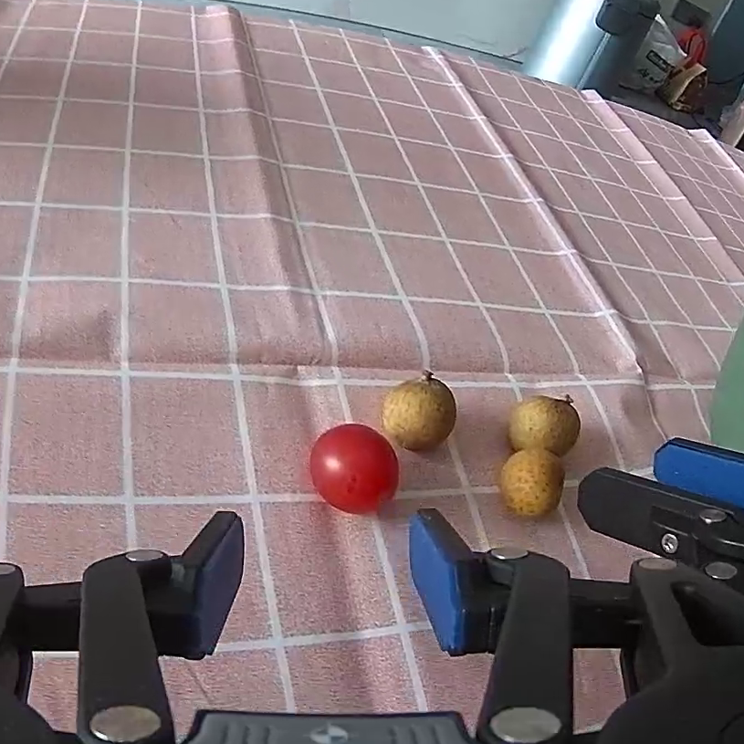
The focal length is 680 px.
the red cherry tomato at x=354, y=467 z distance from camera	20.6 cm
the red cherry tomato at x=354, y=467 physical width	2.8 cm
